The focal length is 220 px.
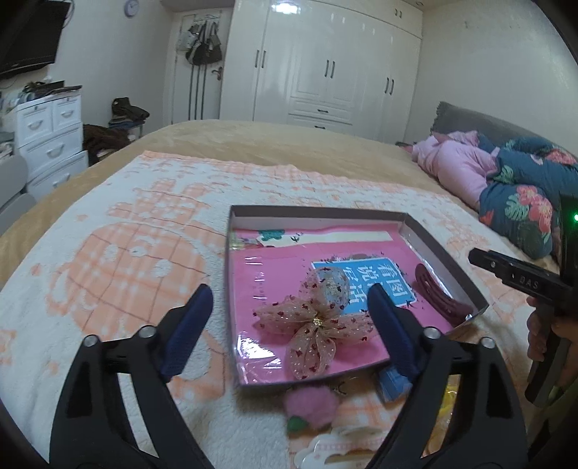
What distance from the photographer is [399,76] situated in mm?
2076

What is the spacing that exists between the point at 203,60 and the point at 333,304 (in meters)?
3.247

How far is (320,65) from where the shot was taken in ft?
6.631

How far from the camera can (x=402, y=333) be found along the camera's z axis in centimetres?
7.1

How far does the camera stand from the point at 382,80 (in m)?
2.123

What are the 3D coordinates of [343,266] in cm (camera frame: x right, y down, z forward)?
(6.9, 4.6, 27.3)

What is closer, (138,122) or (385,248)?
(385,248)

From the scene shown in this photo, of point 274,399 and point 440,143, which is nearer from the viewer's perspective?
point 274,399

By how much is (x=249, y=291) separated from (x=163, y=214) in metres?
0.197

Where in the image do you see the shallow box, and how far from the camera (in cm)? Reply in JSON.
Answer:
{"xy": [438, 245], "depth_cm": 29.1}

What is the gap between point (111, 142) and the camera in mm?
1058

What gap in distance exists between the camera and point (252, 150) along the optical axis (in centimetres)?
68.3

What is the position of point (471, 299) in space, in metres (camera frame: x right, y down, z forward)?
(0.249, 0.095, 0.215)

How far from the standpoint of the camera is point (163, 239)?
0.259 m

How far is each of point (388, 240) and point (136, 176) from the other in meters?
0.535

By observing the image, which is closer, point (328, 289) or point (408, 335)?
point (408, 335)

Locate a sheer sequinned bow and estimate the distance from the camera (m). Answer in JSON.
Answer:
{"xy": [314, 324], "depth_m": 0.172}

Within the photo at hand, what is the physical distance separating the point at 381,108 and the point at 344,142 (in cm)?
174.5

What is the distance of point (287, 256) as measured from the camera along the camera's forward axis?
0.275 m
